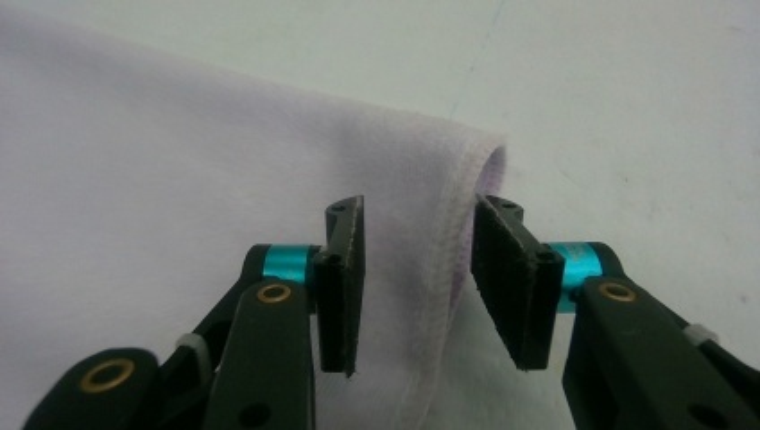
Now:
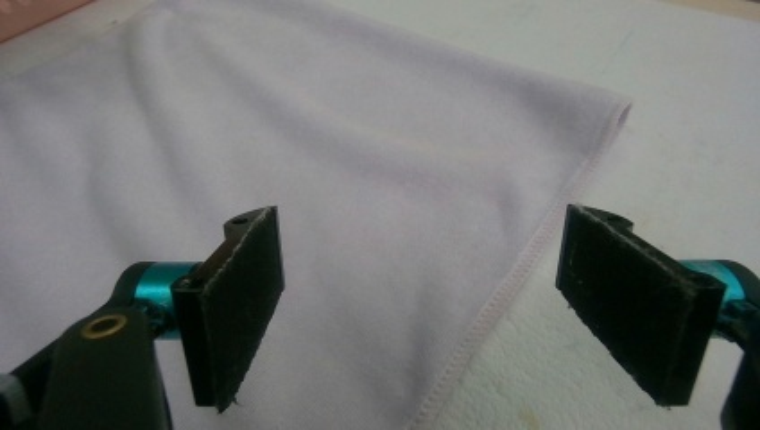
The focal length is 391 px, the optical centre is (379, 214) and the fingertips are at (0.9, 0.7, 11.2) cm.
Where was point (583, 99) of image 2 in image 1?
[438, 127]
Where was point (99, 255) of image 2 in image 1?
out of view
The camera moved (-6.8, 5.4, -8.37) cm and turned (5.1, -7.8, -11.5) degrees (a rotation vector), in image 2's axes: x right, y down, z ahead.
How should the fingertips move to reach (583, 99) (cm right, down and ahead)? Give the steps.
Same point in image 1: (438, 127)
Lens distortion: small
With the camera's turn undone = (438, 127) rotated by (-5.1, 7.8, 11.5) degrees = (506, 180)
Disparity in y = 180 - 99 = 81 px
Pixels from centre = 180 - 214 = -34 px
Depth = (focal length × move down - pixels from centre × move ahead) / disparity = (391 × 5.4 - (-34) × (-8.37)) / 81 = (2111.4 - 284.58) / 81 = 1826.82 / 81 = 22.6 cm
Right of the camera = (x - centre x) × depth / focal length = (583 - 379) × 22.6 / 391 = 11.8 cm
Down from the camera = (y - centre y) × depth / focal length = (99 - 214) × 22.6 / 391 = -6.6 cm
From the fingertips = (right, down, depth) - fingertips = (11.8, -6.6, 22.6) - (0.9, 0.7, 11.2) = (10.9, -7.3, 11.4) cm
Between the fingers? no
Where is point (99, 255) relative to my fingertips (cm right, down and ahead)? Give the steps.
Same point in image 1: out of view, so can't triangulate
Depth by eye ≈ 18.7 cm
Right of the camera = (x - centre x) × depth / focal length = (99 - 379) × 18.7 / 391 = -13.4 cm
Down from the camera = (y - centre y) × depth / focal length = (255 - 214) × 18.7 / 391 = 2.0 cm
From the fingertips = (right, down, depth) - fingertips = (-13.4, 2.0, 18.7) - (0.9, 0.7, 11.2) = (-14.3, 1.3, 7.5) cm
Between the fingers? no
